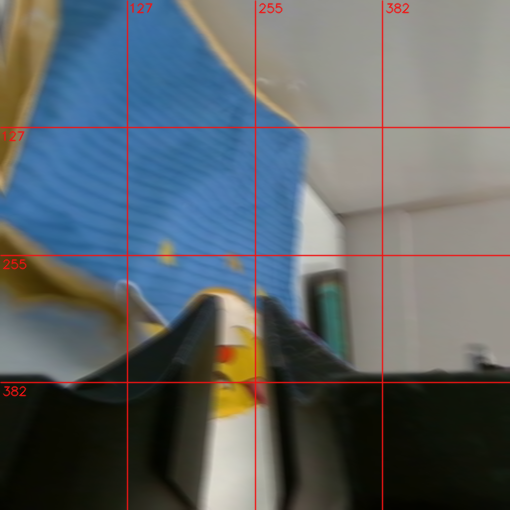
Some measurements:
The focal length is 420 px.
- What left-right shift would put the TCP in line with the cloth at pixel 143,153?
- left by 7.8 cm
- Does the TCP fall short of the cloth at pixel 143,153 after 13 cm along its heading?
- yes
